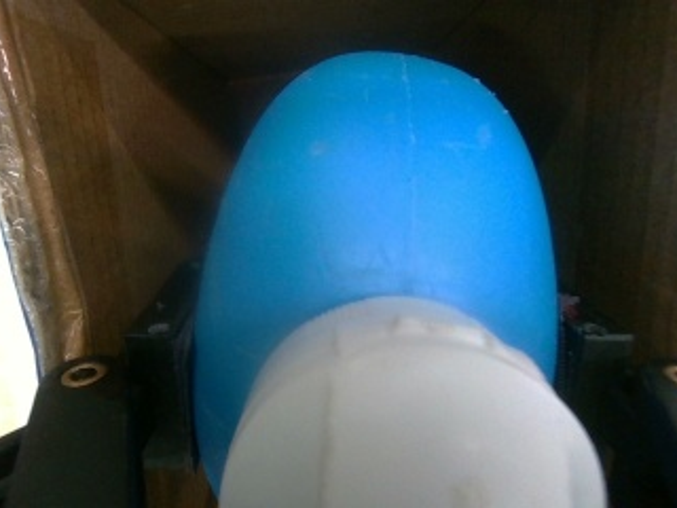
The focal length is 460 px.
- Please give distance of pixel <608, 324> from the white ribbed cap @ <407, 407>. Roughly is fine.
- roughly 5 centimeters
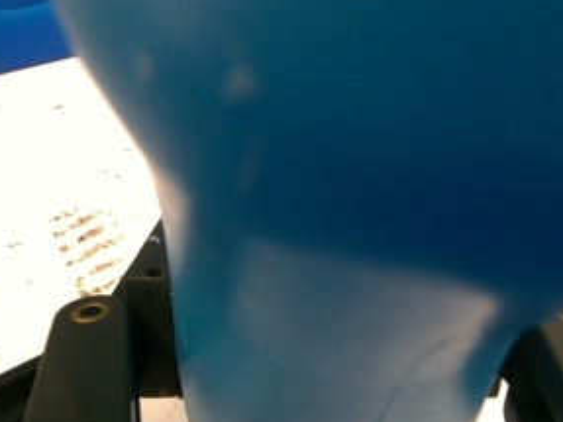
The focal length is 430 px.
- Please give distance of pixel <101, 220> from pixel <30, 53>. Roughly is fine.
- roughly 21 centimeters
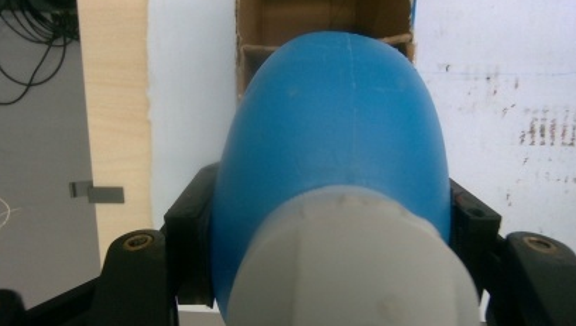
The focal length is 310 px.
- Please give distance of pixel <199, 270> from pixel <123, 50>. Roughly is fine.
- roughly 36 centimeters
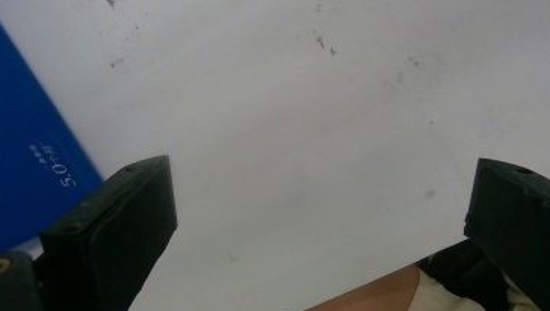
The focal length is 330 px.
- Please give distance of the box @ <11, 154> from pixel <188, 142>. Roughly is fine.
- roughly 10 centimeters
